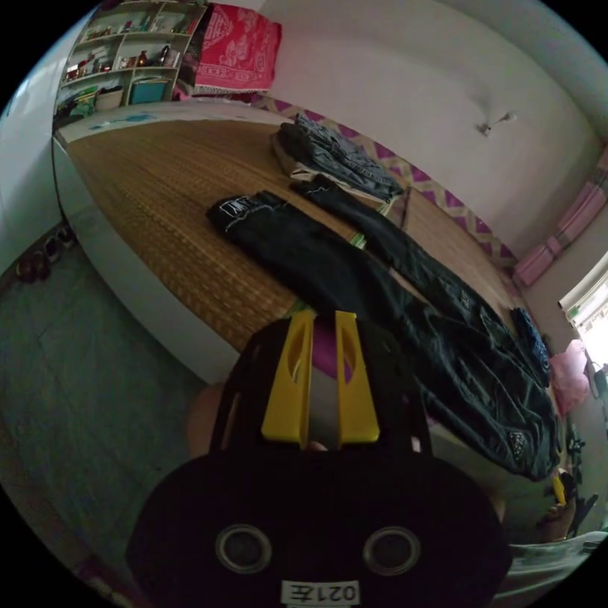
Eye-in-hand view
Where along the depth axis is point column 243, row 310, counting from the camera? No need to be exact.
0.2 m
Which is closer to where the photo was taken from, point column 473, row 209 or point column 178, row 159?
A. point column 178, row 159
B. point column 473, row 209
A
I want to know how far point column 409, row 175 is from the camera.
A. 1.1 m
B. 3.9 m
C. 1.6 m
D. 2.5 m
C
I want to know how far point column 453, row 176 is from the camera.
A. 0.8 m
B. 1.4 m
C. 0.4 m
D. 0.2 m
B
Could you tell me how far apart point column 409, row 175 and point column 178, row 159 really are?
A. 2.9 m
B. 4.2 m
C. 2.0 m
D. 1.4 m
C
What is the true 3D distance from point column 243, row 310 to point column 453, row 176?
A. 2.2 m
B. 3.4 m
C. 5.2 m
A
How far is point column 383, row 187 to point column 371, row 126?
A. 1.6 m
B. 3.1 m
A
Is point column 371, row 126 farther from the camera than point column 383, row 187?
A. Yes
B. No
A
